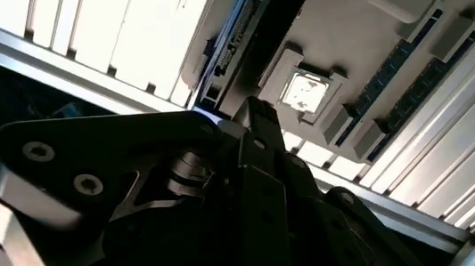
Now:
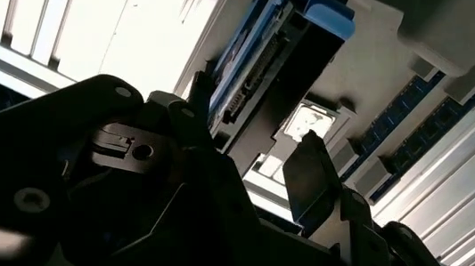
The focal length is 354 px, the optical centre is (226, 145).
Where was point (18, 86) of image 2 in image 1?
[40, 76]
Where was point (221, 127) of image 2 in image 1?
[214, 80]
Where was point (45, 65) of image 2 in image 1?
[64, 55]
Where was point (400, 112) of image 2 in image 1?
[388, 74]
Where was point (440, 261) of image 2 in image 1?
[444, 220]
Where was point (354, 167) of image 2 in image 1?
[349, 130]
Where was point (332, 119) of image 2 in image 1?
[326, 86]
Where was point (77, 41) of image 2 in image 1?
[90, 32]
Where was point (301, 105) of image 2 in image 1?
[295, 72]
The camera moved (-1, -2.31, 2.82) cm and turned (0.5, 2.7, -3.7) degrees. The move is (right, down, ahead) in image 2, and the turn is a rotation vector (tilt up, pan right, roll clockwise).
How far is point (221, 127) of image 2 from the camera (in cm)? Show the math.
Same point in image 1: (214, 80)
Lens distortion: small
With the camera's turn undone = (214, 80) rotated by (-0.5, -2.7, 3.7) degrees = (201, 82)
Disparity in y = 82 - 127 = -45 px
Pixels from centre = 82 - 145 = -63 px
Depth = (focal length * move down - pixels from centre * move ahead) / disparity = (354 * (-2.31) - (-63) * 2.82) / (-45) = (-817.74 - (-177.66)) / (-45) = -640.08 / (-45) = 14.2 cm
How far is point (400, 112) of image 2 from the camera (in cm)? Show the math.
Same point in image 1: (388, 74)
Lens distortion: small
With the camera's turn undone = (388, 74) rotated by (-0.5, -2.7, 3.7) degrees = (372, 88)
Disparity in x = 372 - 400 = -28 px
Pixels from centre = 372 - 226 = 146 px
Depth = (focal length * move right - pixels from centre * move ahead) / disparity = (354 * (-1) - 146 * 2.82) / (-28) = (-354 - 411.72) / (-28) = -765.72 / (-28) = 27.3 cm
